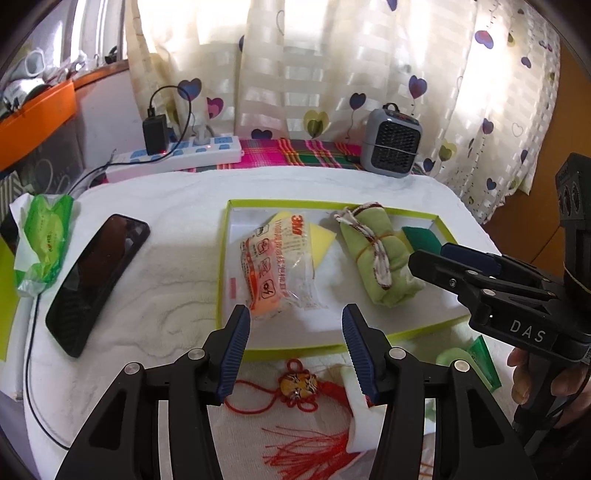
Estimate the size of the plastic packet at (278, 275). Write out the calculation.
Physical size ≈ 7.1 cm
Edges: (272, 221), (283, 309)
Size in the image = √((283 − 272)² + (309 − 221)²) = 89 px
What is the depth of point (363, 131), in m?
0.478
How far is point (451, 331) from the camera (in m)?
0.195
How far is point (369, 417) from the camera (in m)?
0.111
